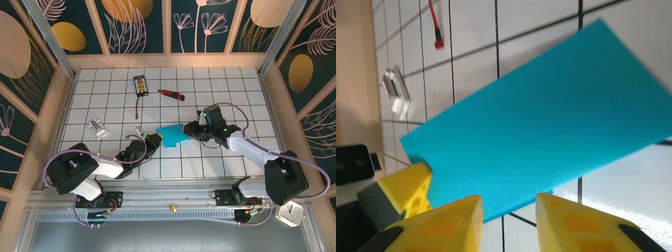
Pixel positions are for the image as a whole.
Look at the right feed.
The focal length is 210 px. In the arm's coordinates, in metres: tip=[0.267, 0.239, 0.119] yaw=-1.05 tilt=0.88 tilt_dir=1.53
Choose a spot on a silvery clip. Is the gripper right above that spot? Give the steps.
Silvery clip: pixel (396, 92)
Going straight down, the gripper lands at: (578, 175)
Gap right in the picture ≈ -0.427 m
Gap up in the picture ≈ 0.106 m
Picture right, in the arm's axes = (cos(yaw), sin(yaw)) = (cos(-1.05), sin(-1.05)) = (0.498, -0.867)
Picture up, in the arm's axes = (-sin(yaw), cos(yaw)) = (0.867, 0.498)
Move = gap right × picture right + gap up × picture up = -0.427 × (0.498, -0.867) + 0.106 × (0.867, 0.498) = (-0.121, 0.423) m
New position = tip + move = (0.267, 0.239) + (-0.121, 0.423) = (0.146, 0.662) m
Length of the move = √((-0.121)² + 0.423²) = 0.440 m
Lined up (within 0.02 m)? 0.440 ≥ 0.02, so no
